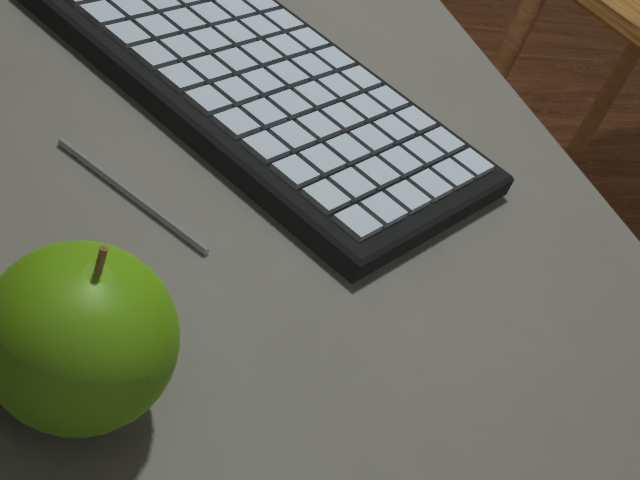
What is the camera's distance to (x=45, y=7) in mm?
513

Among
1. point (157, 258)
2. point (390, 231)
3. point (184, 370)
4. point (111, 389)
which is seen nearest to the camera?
point (111, 389)

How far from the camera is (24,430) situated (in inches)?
13.36

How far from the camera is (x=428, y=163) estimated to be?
0.508 m

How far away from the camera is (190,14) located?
1.770ft

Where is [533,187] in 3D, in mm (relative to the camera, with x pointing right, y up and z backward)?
(112, 28, -555)

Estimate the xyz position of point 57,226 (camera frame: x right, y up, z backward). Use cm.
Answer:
(-10.3, 0.5, -41.5)

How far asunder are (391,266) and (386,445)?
0.102 metres

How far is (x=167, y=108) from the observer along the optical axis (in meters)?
0.481

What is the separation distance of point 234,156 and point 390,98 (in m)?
0.111

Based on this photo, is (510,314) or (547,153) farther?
(547,153)

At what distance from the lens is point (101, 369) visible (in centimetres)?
30.9

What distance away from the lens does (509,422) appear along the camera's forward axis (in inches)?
16.34

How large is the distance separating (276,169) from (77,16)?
132mm

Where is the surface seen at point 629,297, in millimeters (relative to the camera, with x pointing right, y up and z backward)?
(148, -28, -507)

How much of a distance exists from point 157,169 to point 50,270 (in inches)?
5.98

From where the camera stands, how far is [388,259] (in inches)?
18.10

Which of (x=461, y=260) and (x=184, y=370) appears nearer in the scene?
(x=184, y=370)

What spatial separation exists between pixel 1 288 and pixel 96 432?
0.053 m

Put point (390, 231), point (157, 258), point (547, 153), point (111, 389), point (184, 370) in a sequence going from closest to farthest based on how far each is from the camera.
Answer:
point (111, 389)
point (184, 370)
point (157, 258)
point (390, 231)
point (547, 153)

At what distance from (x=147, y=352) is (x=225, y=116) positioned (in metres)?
0.186

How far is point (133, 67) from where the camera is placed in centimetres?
49.2

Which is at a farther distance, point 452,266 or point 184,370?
point 452,266
